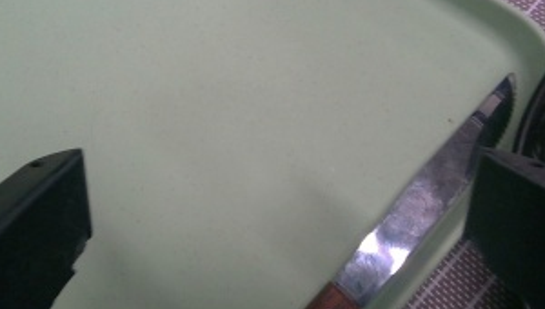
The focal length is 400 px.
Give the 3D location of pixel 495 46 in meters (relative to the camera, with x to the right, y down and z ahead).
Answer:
(0.088, -0.043, 0.163)

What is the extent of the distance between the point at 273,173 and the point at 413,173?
2.04 inches

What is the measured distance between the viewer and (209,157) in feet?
0.51

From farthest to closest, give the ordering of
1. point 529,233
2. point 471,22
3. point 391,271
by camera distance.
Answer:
point 471,22 > point 391,271 > point 529,233

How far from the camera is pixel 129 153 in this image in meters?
0.16

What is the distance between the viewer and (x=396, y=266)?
0.464 feet

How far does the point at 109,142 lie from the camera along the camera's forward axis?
0.16 m

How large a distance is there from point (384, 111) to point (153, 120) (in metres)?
0.09

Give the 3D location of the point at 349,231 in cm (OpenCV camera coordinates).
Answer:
(2.8, 2.8, 14.7)

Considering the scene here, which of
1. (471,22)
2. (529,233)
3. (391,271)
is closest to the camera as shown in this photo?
(529,233)

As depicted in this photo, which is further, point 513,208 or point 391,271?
point 391,271

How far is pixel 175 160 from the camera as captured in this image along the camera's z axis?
15.5 centimetres

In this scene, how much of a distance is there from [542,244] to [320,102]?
9.5 cm

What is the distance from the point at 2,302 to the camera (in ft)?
0.20

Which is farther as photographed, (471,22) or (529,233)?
(471,22)

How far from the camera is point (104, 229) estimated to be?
0.487ft

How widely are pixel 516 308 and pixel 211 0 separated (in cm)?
16.6

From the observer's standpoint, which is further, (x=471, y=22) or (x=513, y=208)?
(x=471, y=22)

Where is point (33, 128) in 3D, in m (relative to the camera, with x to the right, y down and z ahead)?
(-0.103, -0.011, 0.160)

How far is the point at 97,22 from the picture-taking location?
0.17m

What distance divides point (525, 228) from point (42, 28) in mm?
196

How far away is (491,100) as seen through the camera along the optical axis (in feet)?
0.52

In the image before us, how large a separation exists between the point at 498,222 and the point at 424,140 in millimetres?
70
